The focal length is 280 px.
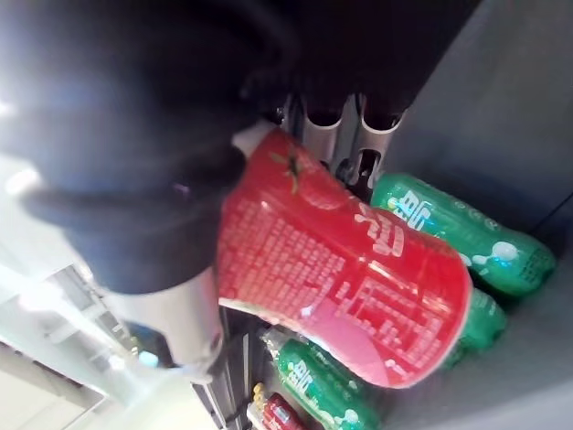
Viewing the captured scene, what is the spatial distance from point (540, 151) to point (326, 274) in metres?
0.234

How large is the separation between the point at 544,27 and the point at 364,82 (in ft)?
0.656

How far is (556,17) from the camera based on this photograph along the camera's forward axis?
174 millimetres

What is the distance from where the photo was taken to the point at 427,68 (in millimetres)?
72

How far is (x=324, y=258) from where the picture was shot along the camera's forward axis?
0.079m

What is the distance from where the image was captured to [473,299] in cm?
20.3

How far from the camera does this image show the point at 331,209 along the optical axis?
8.1 cm

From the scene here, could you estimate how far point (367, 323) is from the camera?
86mm

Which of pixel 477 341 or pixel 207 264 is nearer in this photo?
pixel 207 264

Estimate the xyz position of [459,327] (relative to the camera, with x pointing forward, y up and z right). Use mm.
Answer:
(86, -35, 54)

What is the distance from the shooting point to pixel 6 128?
0.127 ft

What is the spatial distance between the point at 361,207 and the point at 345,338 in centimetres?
4.3

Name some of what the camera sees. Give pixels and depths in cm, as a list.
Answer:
- green bottles [468, 244]: 20.8 cm

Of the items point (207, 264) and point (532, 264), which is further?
point (532, 264)

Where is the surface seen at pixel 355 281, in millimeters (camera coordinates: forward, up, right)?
(80, -19, 20)

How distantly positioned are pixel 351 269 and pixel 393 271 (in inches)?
0.51

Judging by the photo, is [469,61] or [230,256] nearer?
[230,256]

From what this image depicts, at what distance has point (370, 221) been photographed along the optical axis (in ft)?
0.281
